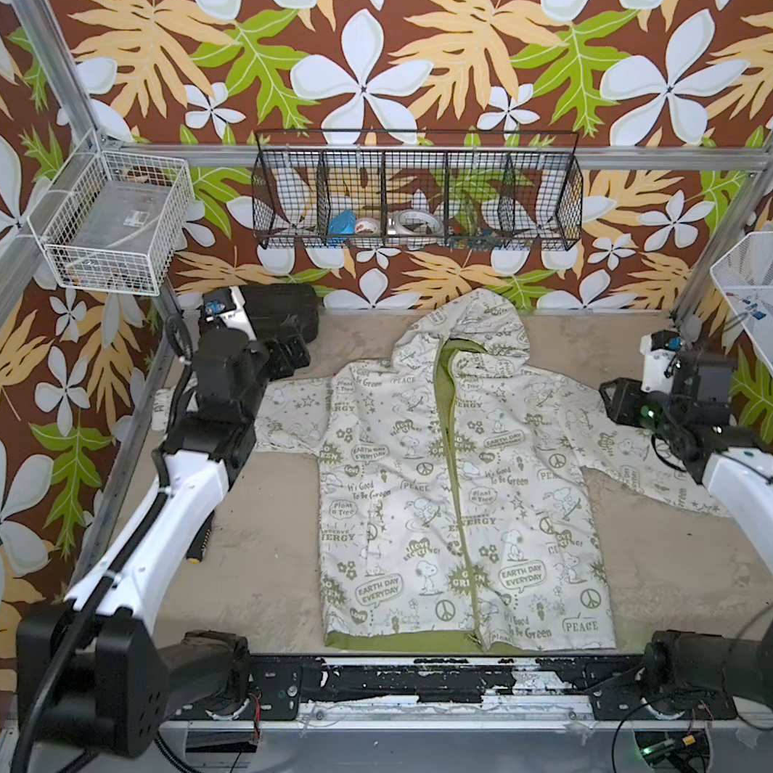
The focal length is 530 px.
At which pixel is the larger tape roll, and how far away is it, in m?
(429, 223), 0.993 m
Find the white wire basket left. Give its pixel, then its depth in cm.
(117, 223), 87.3 cm
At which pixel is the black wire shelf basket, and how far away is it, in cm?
(340, 188), 97.7 cm
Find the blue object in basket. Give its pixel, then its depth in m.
(345, 223), 0.944 m
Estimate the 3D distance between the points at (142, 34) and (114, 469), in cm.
75.7
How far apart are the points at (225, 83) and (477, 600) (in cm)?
92.0
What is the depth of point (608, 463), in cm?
97.9
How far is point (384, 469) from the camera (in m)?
0.96
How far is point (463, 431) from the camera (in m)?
1.03
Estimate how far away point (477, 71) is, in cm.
85.3
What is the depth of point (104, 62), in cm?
84.7
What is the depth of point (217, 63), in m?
0.84
